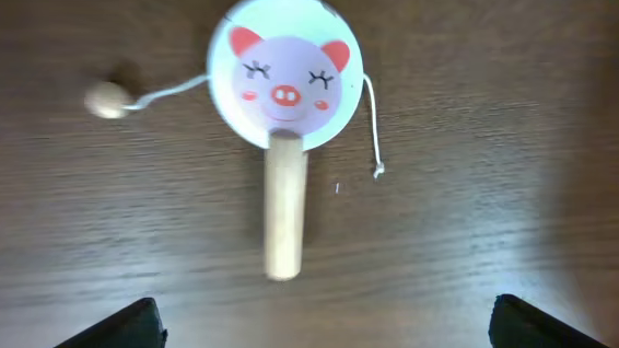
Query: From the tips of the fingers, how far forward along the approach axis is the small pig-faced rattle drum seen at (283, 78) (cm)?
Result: 5.5 cm more.
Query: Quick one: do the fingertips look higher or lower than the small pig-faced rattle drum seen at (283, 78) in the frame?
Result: In the frame, the fingertips appear lower than the small pig-faced rattle drum seen at (283, 78).
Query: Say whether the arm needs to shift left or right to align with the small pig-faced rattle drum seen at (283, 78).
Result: My answer: left.
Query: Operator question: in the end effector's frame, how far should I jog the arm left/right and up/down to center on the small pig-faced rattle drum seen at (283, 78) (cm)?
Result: It's 1.5 cm to the left and 5.3 cm up in the gripper's frame.
